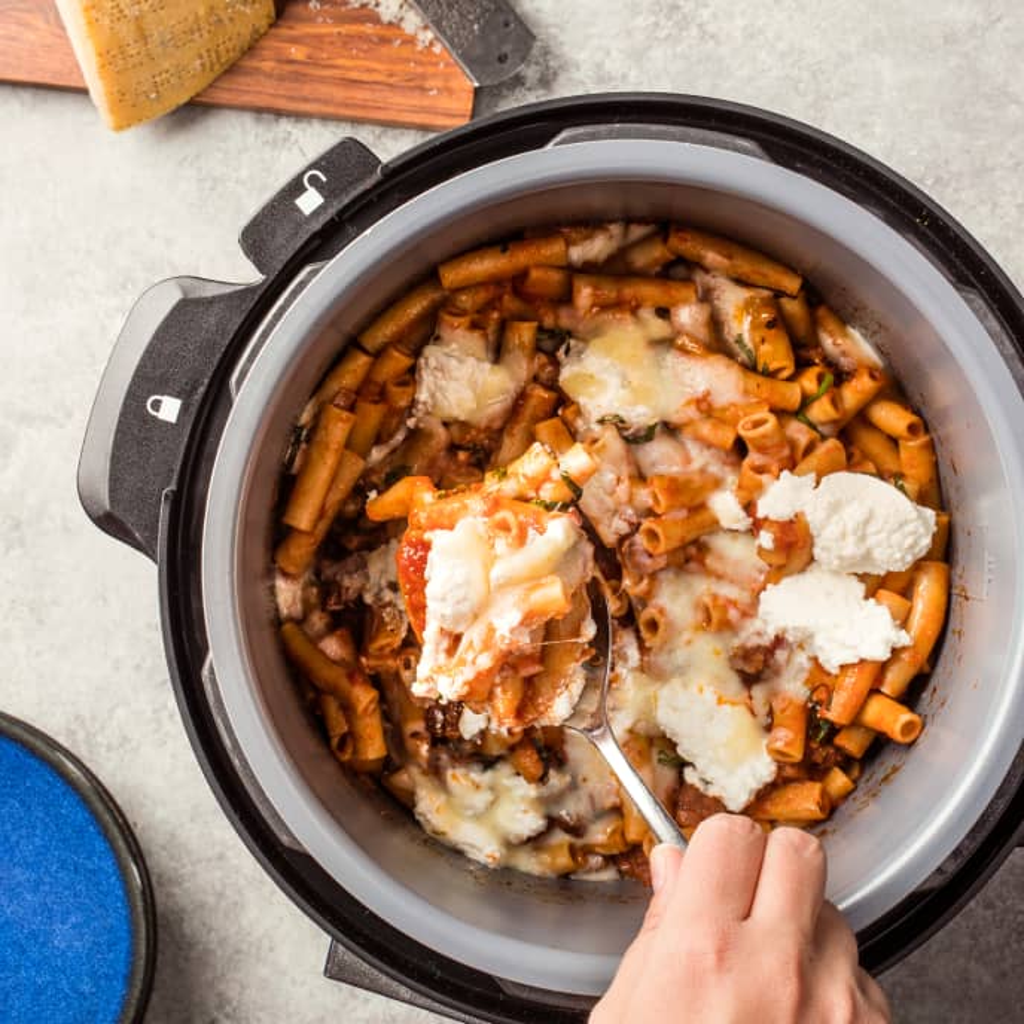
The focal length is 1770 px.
Operator: longest dimension the black pot handle located at [195, 350]
(Unit: cm)
Robot: close to 13.8 centimetres
Operator: Could you tell me how long the ricotta cheese dollop located at [853, 520] is in the real world? (Unit: cm)
Robot: Best guess, 5.2 centimetres.
Operator: How about the ziti pasta, does it exceed 30 centimetres across? (Y/N)
Robot: N
